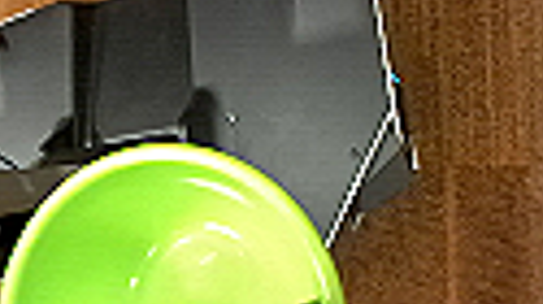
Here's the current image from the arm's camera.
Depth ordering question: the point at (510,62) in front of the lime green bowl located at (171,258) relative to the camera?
nope

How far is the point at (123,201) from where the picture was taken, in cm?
16.2 centimeters

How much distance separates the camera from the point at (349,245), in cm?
70.8 centimeters

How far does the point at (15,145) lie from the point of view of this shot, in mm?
575 millimeters

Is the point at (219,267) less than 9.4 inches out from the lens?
yep

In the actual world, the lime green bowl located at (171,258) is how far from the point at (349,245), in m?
0.581 meters

